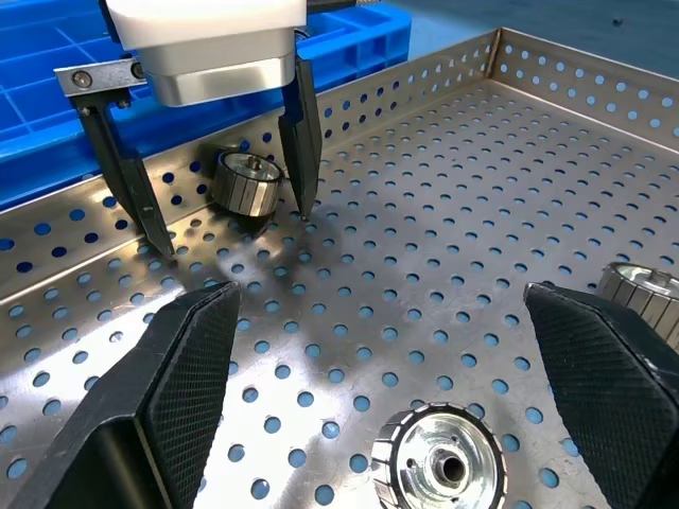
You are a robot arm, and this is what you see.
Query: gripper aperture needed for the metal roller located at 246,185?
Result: Around 3.5 centimeters
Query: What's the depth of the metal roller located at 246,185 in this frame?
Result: Around 21.2 centimeters
